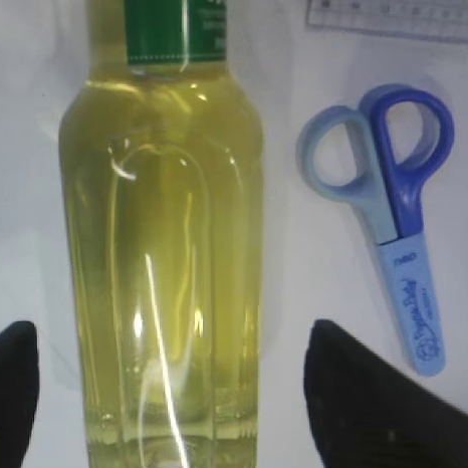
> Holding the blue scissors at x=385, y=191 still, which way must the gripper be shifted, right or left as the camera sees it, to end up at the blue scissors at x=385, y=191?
right
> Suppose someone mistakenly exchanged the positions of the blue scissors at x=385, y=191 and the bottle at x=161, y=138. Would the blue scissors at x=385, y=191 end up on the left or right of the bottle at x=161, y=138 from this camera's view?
left
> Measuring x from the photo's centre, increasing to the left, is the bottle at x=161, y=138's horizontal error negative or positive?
positive
